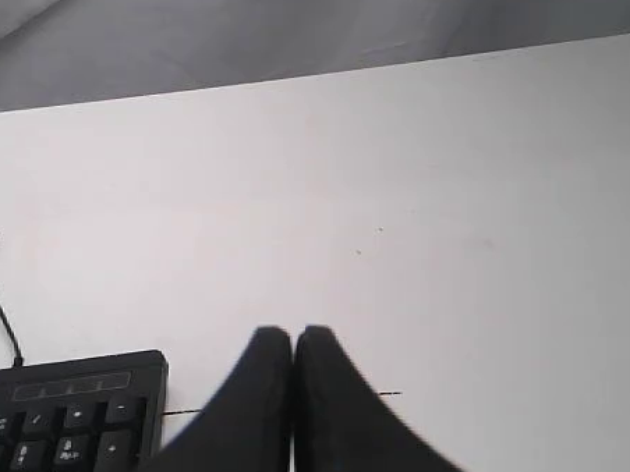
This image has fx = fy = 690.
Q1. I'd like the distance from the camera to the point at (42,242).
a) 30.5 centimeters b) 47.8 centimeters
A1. b

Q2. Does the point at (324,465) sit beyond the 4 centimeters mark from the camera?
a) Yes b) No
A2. a

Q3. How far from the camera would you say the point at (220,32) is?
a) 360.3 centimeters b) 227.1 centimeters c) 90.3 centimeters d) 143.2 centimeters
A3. c

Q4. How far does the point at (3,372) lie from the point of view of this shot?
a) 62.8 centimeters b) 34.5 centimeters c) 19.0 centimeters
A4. b

